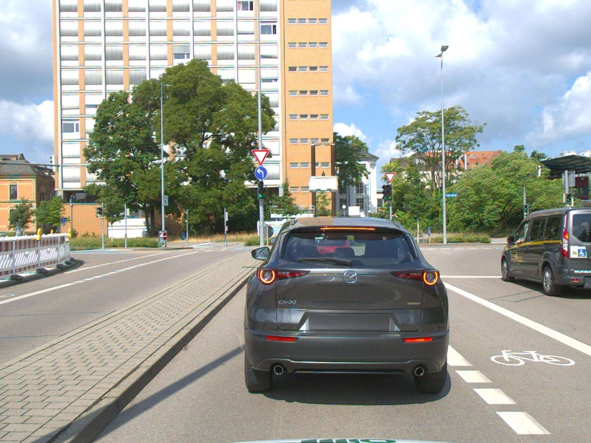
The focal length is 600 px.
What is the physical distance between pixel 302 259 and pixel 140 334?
342 cm

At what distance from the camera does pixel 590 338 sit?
7.76 metres

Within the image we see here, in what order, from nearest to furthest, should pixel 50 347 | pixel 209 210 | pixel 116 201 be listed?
pixel 50 347, pixel 116 201, pixel 209 210

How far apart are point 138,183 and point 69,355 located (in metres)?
59.5

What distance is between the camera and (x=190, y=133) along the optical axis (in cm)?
6560

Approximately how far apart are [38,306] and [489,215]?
50551 millimetres

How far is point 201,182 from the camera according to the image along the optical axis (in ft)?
221

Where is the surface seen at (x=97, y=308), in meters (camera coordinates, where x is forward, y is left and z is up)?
(10.77, 3.53, -1.48)

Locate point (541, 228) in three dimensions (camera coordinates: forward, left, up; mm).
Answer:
(13450, -5629, -151)

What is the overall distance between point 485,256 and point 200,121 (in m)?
48.7

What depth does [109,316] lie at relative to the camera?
9.00 m

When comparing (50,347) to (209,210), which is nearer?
(50,347)

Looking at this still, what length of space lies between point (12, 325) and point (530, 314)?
27.2 ft

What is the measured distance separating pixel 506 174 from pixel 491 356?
52989 mm

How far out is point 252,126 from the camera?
225ft

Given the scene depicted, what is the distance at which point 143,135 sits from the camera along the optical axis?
64.3 metres

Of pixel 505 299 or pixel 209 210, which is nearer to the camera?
pixel 505 299

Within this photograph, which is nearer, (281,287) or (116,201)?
(281,287)

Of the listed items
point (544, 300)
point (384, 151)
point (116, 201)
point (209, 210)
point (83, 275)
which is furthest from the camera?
point (209, 210)

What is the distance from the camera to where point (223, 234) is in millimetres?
65344

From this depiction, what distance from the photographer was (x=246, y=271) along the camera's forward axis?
53.9 ft

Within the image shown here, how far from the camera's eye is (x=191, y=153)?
250 ft

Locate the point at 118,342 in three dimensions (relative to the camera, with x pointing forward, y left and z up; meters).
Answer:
(6.95, 2.04, -1.33)
